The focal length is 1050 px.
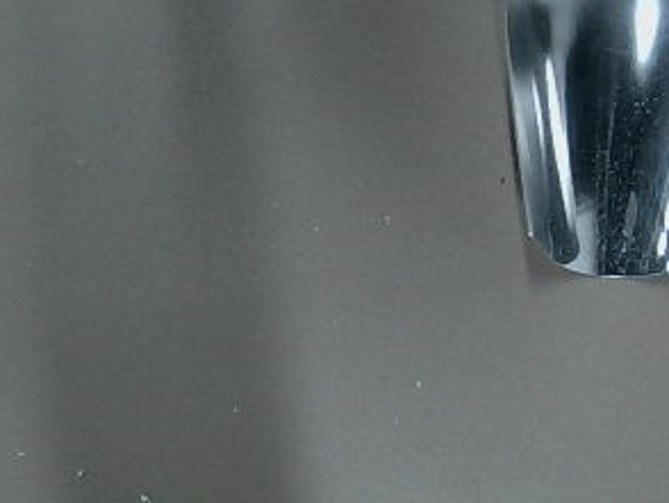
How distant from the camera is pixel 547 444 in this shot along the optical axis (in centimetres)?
39.0

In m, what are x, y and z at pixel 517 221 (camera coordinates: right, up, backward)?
(0.069, 0.011, -0.394)

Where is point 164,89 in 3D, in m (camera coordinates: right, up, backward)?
(-0.065, 0.062, -0.405)

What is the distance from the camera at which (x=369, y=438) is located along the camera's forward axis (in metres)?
0.40

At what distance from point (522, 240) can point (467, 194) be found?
0.087 ft

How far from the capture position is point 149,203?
0.40 metres

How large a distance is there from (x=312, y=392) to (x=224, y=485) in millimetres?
49

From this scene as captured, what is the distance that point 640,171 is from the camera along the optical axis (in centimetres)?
36.8

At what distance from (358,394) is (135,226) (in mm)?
107

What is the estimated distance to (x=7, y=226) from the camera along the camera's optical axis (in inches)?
16.09

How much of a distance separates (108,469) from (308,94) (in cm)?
16.2

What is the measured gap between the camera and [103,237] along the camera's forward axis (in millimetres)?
405

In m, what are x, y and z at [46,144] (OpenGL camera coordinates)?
(-0.111, 0.041, -0.408)

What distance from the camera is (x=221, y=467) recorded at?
400 mm

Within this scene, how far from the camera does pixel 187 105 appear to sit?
40.4 cm

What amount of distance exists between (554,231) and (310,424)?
11.6 cm

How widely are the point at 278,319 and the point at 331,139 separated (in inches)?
2.80

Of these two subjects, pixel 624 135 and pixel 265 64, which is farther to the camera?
pixel 265 64

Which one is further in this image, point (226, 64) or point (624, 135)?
point (226, 64)

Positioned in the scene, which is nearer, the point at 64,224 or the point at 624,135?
the point at 624,135

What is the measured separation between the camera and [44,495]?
405 millimetres
